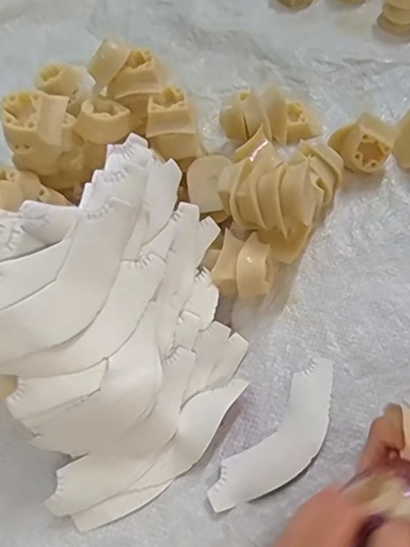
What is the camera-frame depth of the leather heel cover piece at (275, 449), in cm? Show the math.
Edge pixels: (332, 365), (213, 511)
Real size across the view: about 12.3 cm
Apparent size = sqrt((332 - 213)^2 + (511 - 365)^2) = 188 px
Focal length: about 510 px
Distance from the camera = focal length * real size / apparent size = 510 * 12.3 / 188 = 33.4 cm
